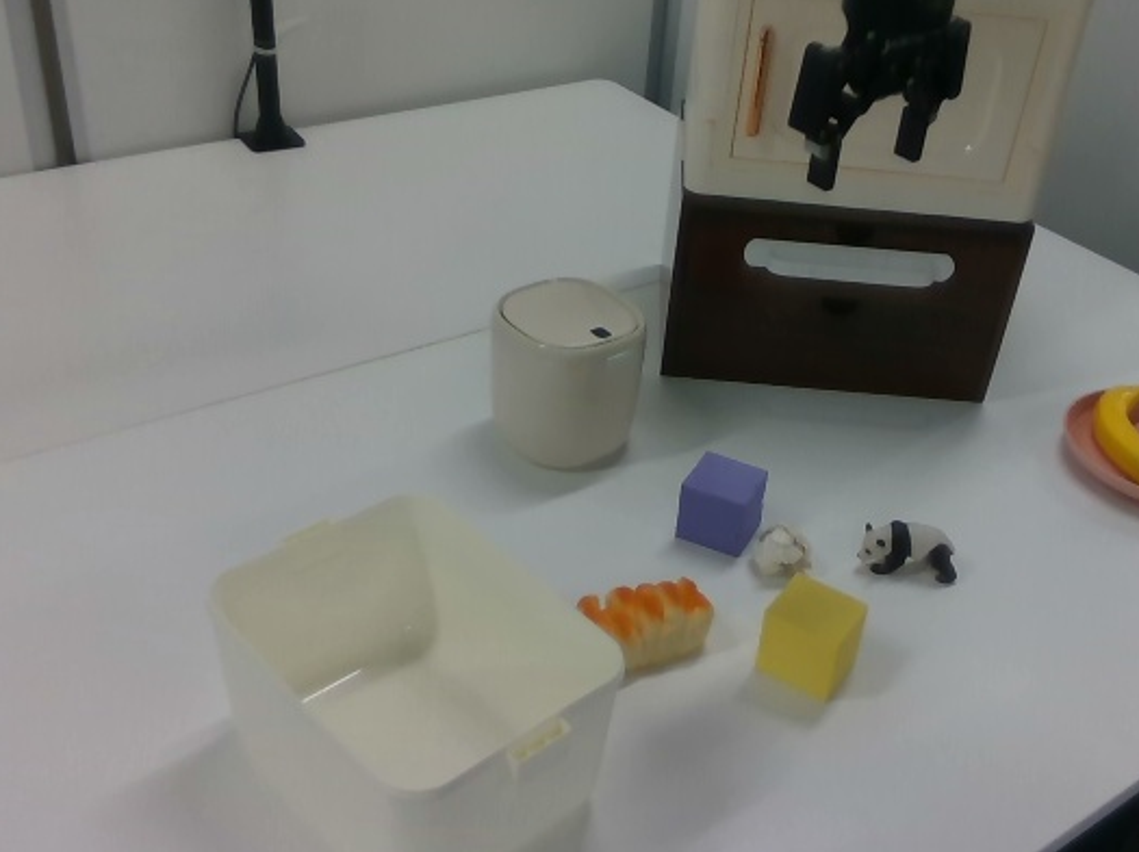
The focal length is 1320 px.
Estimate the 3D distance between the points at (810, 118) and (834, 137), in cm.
2.2
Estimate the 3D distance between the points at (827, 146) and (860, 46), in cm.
7.1
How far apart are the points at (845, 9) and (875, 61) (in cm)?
4.1
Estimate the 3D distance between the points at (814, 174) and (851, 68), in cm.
7.7
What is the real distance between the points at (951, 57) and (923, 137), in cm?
6.1
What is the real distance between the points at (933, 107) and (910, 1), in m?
0.120
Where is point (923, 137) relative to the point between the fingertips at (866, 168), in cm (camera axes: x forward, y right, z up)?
0.6, 4.3, 2.4
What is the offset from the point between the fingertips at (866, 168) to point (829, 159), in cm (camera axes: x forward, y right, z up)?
-4.3, -3.4, -0.2
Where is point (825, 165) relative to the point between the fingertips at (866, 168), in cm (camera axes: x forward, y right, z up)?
-4.3, -3.7, -0.6
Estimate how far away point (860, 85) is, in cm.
91.3
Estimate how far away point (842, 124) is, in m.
0.914
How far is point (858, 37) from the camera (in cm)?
89.2
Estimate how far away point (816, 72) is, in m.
0.889
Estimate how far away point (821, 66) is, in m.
0.885
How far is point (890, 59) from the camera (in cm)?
90.5
